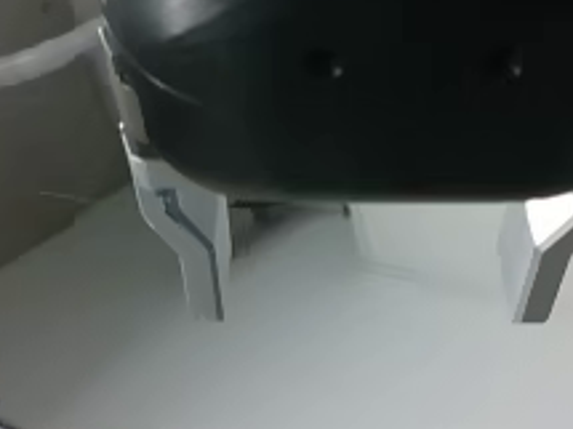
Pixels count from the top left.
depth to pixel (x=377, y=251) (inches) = 71
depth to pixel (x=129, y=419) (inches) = 63
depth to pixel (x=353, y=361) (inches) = 63
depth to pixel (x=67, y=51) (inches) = 63
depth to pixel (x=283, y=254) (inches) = 79
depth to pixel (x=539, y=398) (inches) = 54
